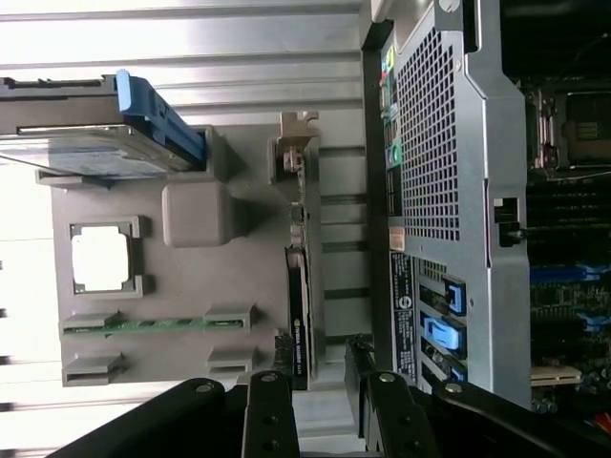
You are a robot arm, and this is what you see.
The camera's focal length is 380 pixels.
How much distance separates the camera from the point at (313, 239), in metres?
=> I'd estimate 0.31 m.
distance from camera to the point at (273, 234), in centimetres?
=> That's 31 cm.
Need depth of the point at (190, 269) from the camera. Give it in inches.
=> 12 in, roughly.
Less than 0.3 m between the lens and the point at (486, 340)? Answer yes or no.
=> Yes
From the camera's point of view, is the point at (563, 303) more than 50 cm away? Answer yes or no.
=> No
